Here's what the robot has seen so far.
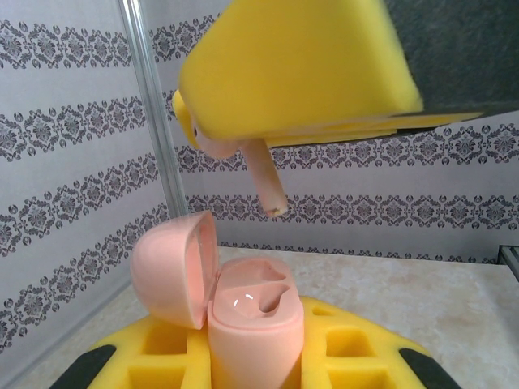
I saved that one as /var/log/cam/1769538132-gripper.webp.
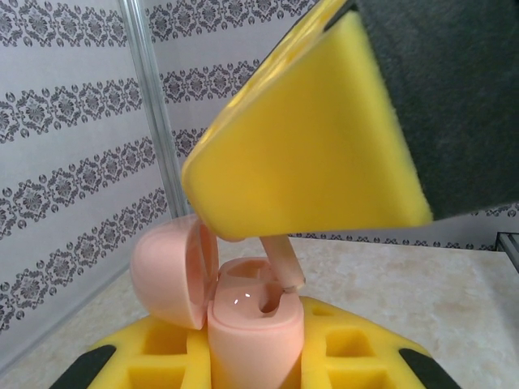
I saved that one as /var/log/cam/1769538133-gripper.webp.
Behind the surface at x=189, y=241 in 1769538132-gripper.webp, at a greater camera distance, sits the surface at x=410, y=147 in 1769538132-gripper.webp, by 53.8 cm.
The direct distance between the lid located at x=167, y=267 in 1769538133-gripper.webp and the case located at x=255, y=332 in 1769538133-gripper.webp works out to 2.1 cm.
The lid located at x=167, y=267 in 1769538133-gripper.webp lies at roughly 6.1 cm from the camera.
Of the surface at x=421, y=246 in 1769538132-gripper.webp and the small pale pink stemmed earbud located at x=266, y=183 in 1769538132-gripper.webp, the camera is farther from the surface at x=421, y=246 in 1769538132-gripper.webp.
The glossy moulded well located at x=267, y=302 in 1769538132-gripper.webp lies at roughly 7.1 cm from the camera.
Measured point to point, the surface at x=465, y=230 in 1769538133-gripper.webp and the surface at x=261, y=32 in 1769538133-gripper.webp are 56.7 cm apart.
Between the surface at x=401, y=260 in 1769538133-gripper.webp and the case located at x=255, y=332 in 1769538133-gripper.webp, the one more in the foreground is the case located at x=255, y=332 in 1769538133-gripper.webp.
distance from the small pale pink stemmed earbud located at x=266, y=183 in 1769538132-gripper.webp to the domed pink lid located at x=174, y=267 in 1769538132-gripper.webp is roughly 2.7 cm
